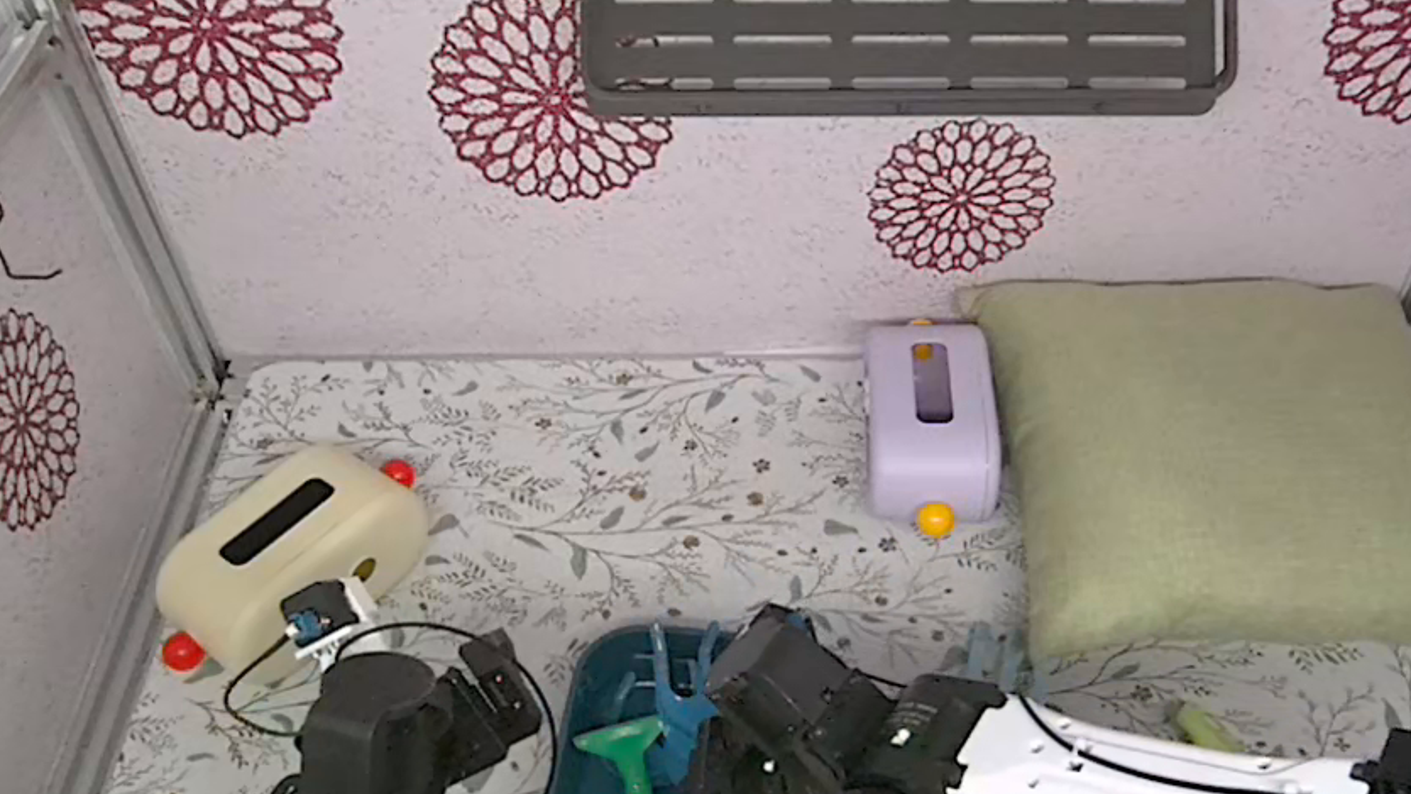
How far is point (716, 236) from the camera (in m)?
1.180
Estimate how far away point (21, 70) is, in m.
0.922
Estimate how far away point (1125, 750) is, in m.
0.558
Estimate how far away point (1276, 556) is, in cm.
95.3
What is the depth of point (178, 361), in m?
1.235
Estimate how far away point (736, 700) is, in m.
0.671
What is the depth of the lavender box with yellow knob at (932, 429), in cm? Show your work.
True size ≈ 11.9 cm
Edge pixels: (861, 429), (1004, 429)
Apparent size = 1004 − 861 = 143 px
Focal length ≈ 1260 px
Depth = focal length × true size ÷ apparent size = 1260 × 11.9 ÷ 143 = 104.9 cm
